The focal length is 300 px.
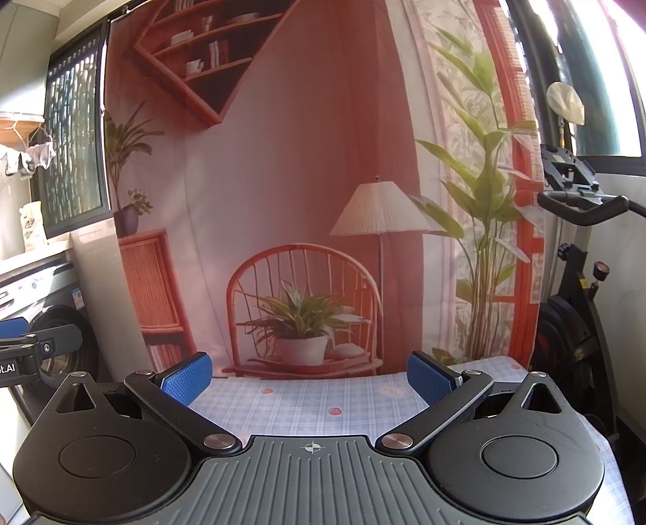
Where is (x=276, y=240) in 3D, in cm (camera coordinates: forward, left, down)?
(73.4, 8.1, -9.9)

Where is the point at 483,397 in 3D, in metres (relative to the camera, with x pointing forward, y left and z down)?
(0.072, -0.050, 0.034)

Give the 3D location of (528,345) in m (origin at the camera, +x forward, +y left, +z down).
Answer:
(0.743, -0.680, 0.198)

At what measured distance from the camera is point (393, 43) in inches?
21.86

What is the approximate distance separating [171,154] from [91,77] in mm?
1334

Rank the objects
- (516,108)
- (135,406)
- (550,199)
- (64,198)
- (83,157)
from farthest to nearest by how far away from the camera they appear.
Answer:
(64,198), (83,157), (516,108), (550,199), (135,406)

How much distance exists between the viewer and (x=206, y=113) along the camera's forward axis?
25.65 inches

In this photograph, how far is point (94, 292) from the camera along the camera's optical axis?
1.277 metres

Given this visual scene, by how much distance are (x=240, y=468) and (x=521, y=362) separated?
1012 mm

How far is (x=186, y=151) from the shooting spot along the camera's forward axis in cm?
68.6

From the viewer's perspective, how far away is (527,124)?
57.4 cm

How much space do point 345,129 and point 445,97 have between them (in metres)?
0.277

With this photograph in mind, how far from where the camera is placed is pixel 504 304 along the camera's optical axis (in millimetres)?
722

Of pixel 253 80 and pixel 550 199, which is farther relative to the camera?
pixel 253 80

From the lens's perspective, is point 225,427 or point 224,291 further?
point 224,291

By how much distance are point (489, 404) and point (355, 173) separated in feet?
2.173

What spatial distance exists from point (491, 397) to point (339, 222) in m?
0.657

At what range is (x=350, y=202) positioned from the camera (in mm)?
690

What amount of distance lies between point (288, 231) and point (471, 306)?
1.734ft

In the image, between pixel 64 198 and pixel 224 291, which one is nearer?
pixel 224 291

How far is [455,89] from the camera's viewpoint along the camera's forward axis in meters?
0.577

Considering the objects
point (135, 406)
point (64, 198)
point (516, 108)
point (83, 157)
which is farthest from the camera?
point (64, 198)

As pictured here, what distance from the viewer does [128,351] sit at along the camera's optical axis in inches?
53.27
